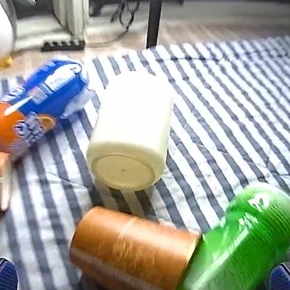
More than 100 mm wide: is that true of the cream cup at (130, 140)?
[A] No
[B] Yes
[A]

ok so the orange-blue cup at (17, 127) and the brown cup at (134, 259), which one is further away from the camera in this shot
[A] the orange-blue cup
[B] the brown cup
[A]

The blue packet at (54, 84) or the cream cup at (130, 140): which one is nearer the camera?
[A] the cream cup
[B] the blue packet
[A]

Tell me how far into the scene the green cup at (235, 259) sits, measured from the camera.
[A] 1007 mm
[B] 460 mm
[C] 210 mm
[D] 96 mm
[C]

